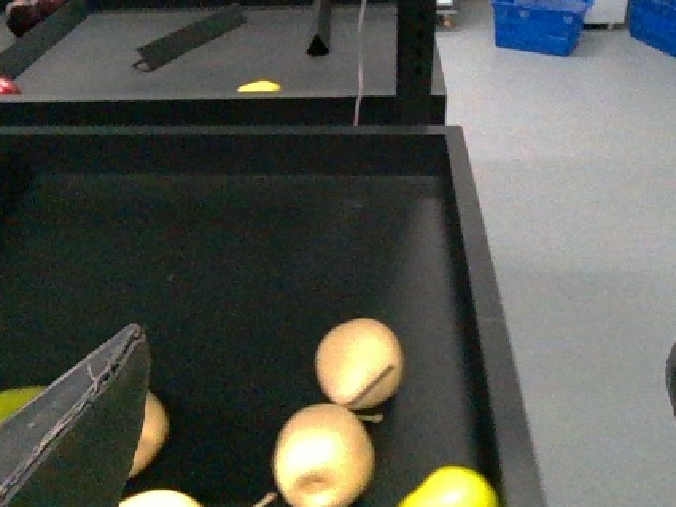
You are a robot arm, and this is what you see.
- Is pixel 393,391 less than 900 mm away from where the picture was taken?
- Yes.
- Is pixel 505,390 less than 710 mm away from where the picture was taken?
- Yes.
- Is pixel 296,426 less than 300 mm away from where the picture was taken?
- No.
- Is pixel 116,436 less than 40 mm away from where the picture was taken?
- No.
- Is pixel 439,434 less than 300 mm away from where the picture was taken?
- No.
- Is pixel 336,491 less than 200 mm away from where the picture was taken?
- No.
